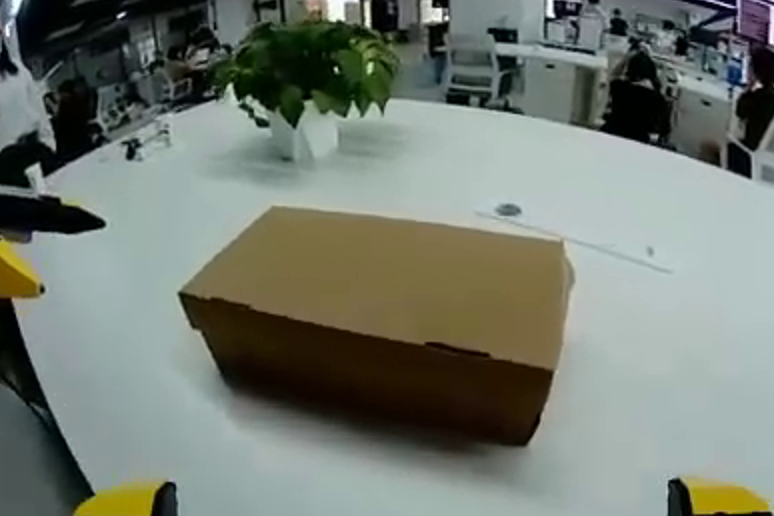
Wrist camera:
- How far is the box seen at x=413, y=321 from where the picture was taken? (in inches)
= 11.0
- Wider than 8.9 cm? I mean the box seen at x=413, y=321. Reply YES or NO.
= YES
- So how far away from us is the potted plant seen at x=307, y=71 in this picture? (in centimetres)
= 65.9
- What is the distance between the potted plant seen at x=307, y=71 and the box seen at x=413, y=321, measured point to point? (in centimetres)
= 60.6
